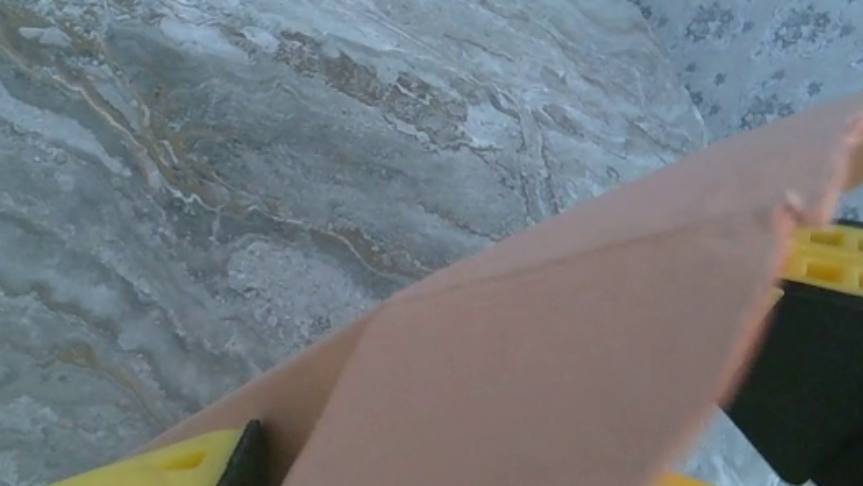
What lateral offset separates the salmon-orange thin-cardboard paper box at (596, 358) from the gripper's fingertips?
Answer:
right 0.019 meters
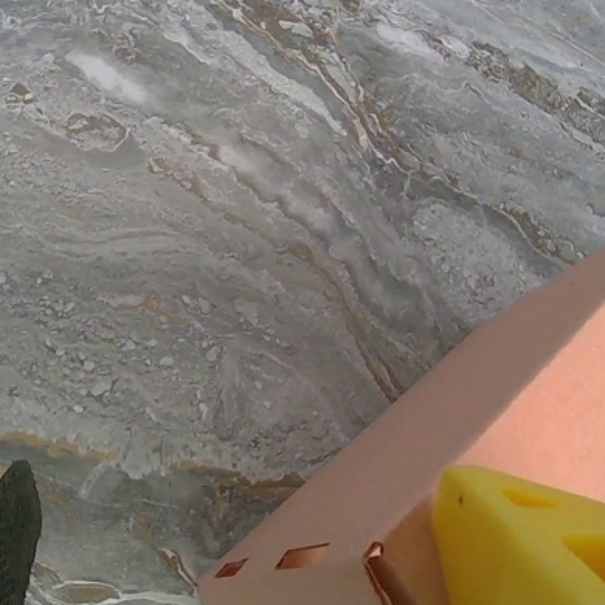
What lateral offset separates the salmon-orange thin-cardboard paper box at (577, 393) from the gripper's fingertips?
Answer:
right 0.062 meters
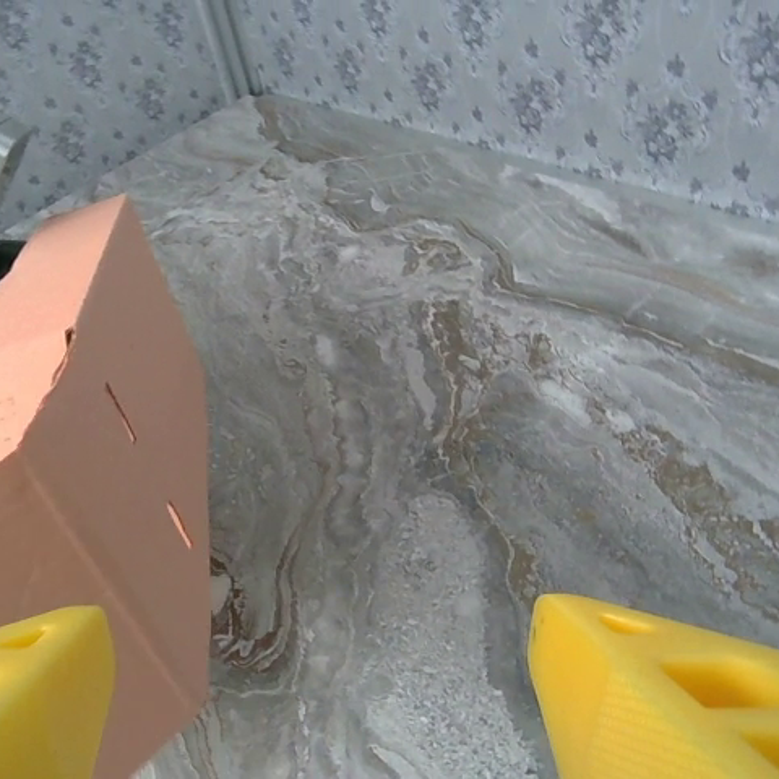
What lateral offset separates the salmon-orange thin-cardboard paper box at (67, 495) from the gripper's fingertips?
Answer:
left 0.056 meters
